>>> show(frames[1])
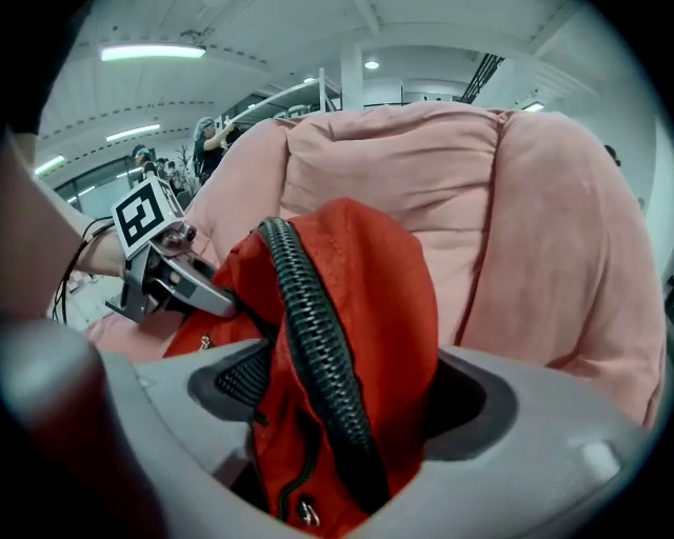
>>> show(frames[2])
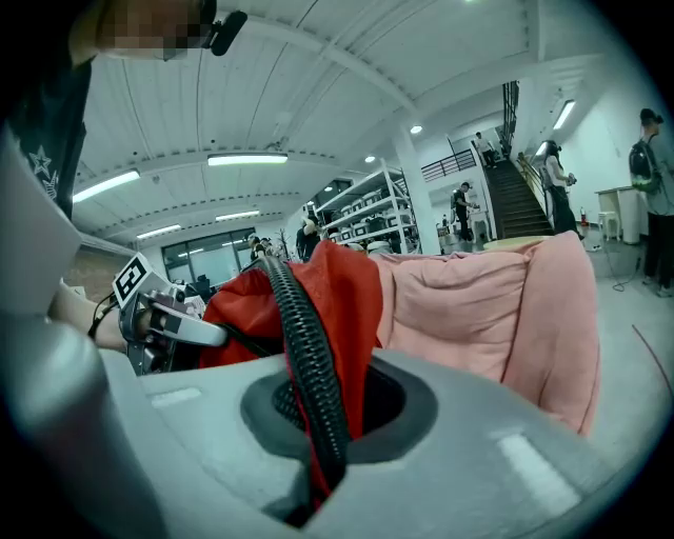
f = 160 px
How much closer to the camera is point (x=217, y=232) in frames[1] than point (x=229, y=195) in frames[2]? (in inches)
119.2
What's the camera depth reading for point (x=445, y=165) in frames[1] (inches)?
6.1
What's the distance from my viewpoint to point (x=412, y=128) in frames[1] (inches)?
6.3
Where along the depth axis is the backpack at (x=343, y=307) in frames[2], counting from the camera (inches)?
3.7
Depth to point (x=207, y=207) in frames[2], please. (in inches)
123.9
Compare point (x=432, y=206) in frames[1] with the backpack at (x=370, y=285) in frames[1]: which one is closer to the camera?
backpack at (x=370, y=285) in frames[1]
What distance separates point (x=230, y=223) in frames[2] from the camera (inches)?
168.9
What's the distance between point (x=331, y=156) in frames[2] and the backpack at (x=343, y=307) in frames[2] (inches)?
151.0
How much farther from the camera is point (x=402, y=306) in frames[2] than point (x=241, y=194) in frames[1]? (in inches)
8.4
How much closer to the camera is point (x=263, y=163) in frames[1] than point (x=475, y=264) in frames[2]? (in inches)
1.9
